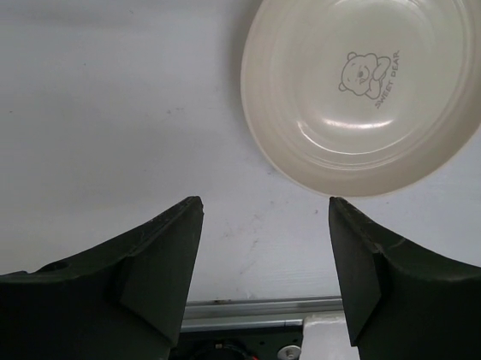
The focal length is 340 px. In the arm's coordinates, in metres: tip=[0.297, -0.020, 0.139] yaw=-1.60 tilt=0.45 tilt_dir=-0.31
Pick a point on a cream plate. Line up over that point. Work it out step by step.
Cream plate: at (377, 68)
Where the gripper would land: (249, 128)
Offset right in the image ~ 0.100 m
Offset up in the image ~ 0.035 m
Image right, in the arm's axes = (cos(yaw), sin(yaw)) = (cos(-1.60), sin(-1.60)) = (-0.029, -1.000)
Image up, in the arm's axes = (-sin(yaw), cos(yaw)) = (1.000, -0.029)
Move = offset right * image right + offset up * image up = 0.100 * (-0.029, -1.000) + 0.035 * (1.000, -0.029) = (0.032, -0.101) m
Target = tip + move = (0.297, -0.020) + (0.032, -0.101) = (0.329, -0.121) m
Length of the move = sqrt(0.032**2 + (-0.101)**2) = 0.106 m
Lined up to begin with (within 0.02 m)? 0.106 >= 0.02, so no
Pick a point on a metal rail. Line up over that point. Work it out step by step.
Metal rail: at (248, 309)
Where the gripper would land: (249, 128)
Offset right in the image ~ -0.008 m
Offset up in the image ~ -0.226 m
Image right, in the arm's axes = (cos(yaw), sin(yaw)) = (cos(-1.60), sin(-1.60)) = (-0.029, -1.000)
Image up, in the arm's axes = (-sin(yaw), cos(yaw)) = (1.000, -0.029)
Move = offset right * image right + offset up * image up = -0.008 * (-0.029, -1.000) + (-0.226) * (1.000, -0.029) = (-0.226, 0.015) m
Target = tip + move = (0.297, -0.020) + (-0.226, 0.015) = (0.071, -0.005) m
Length of the move = sqrt((-0.226)**2 + 0.015**2) = 0.226 m
Lined up to begin with (within 0.02 m)? 0.226 >= 0.02, so no
